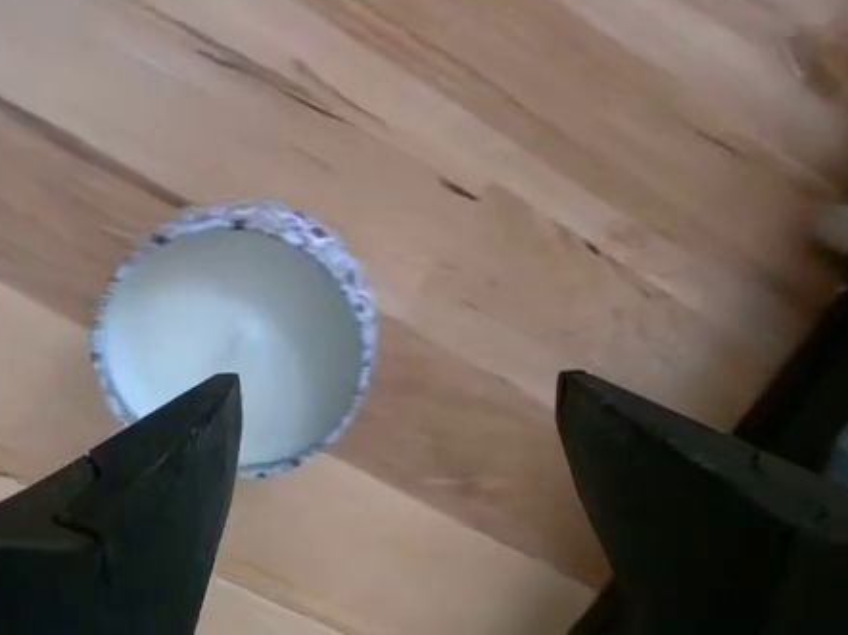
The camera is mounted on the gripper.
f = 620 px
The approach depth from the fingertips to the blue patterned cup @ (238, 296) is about 3 cm.
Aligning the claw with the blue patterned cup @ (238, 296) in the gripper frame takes 3 cm left and 1 cm up.
